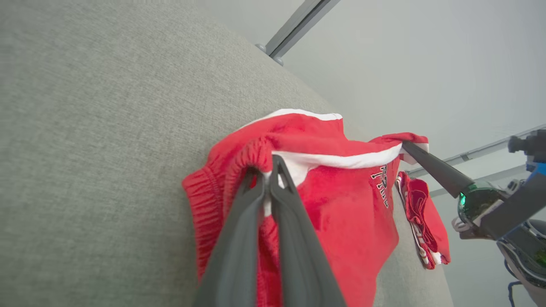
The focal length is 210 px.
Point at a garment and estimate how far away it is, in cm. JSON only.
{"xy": [429, 230], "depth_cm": 37.2}
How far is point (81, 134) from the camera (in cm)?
11.6
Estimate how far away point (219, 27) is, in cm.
27.0
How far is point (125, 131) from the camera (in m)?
0.132
